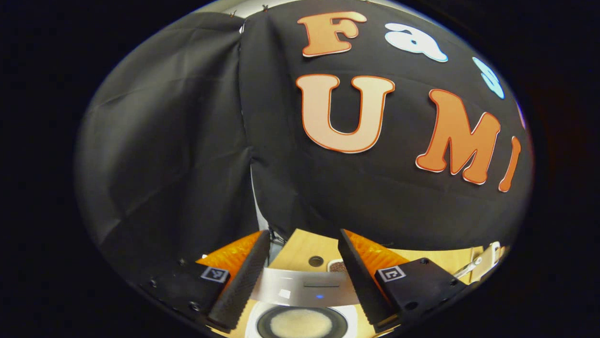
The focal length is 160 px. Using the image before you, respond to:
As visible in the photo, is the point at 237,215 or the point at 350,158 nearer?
the point at 350,158

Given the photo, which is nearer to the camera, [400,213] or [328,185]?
[400,213]

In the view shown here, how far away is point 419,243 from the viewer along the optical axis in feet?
1.460

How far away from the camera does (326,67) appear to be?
1.476 ft

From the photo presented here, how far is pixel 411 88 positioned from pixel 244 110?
730mm

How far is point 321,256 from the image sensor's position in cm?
48.6

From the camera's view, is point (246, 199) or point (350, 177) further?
point (246, 199)

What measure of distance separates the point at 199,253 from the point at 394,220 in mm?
902

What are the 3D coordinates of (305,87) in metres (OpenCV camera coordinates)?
(0.019, -0.368, 0.535)

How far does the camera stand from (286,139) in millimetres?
721

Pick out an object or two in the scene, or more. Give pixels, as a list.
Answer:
- white rice cooker (263, 329)
- raised lid (302, 288)

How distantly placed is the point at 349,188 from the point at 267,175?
0.453 metres

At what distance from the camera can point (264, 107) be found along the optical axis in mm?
670

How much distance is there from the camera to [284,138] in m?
0.719

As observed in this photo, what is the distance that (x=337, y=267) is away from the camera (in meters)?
0.424

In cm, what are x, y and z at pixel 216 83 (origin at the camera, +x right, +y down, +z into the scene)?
(-36.6, -42.4, 50.2)

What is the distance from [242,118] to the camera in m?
0.705

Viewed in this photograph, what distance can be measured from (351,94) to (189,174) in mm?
681
